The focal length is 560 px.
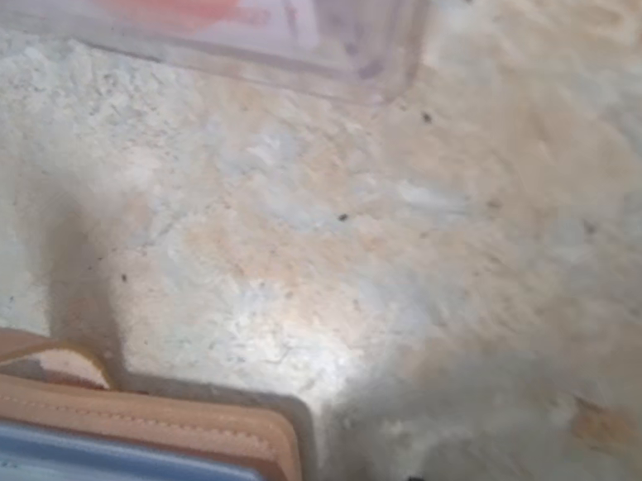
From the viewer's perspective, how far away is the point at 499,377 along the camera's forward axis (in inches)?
3.61

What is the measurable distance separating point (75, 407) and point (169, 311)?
0.107 ft

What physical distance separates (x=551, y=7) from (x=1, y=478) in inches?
5.91

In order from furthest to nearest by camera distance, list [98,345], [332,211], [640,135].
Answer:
[98,345] → [332,211] → [640,135]

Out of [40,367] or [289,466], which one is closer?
[289,466]

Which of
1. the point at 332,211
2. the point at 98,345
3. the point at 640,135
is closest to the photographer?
the point at 640,135

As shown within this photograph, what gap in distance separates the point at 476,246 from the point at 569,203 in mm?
15

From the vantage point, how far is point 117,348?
4.95 inches

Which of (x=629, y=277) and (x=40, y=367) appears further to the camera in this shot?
(x=40, y=367)

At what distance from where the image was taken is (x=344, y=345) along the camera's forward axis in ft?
0.336

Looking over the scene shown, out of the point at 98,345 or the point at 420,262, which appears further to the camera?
the point at 98,345

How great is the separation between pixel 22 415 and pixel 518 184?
0.122 m

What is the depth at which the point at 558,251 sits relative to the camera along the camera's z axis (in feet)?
0.278

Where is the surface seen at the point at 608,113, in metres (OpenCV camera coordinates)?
(0.042, -0.017, 0.079)

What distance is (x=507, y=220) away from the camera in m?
0.087

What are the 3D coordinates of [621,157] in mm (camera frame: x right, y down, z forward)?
(44, -11, 79)

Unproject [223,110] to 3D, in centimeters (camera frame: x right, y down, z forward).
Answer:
(-1.8, -2.3, 10.5)

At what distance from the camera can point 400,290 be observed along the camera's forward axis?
0.096m

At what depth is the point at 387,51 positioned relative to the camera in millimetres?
89

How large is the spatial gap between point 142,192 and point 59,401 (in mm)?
50

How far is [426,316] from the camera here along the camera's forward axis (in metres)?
0.095

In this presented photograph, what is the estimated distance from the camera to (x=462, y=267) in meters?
0.091

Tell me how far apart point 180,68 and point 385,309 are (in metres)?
0.058
